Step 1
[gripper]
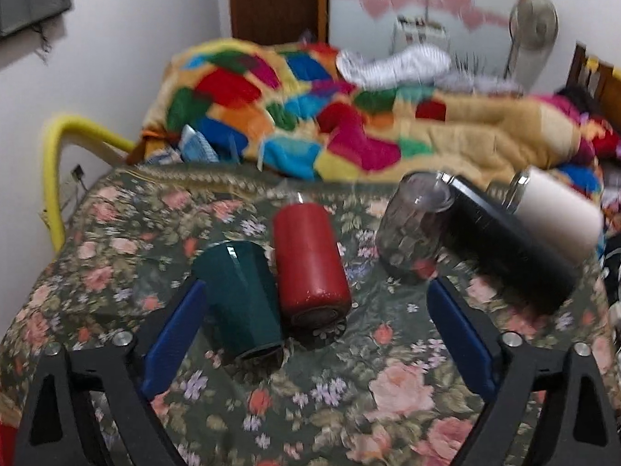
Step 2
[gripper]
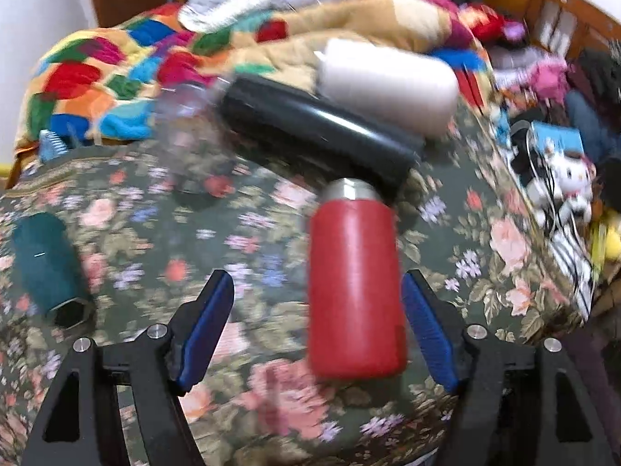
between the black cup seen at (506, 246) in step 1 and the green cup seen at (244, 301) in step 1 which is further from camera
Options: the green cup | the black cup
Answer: the black cup
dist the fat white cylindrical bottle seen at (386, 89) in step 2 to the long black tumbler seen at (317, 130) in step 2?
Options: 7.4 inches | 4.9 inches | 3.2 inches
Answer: 3.2 inches
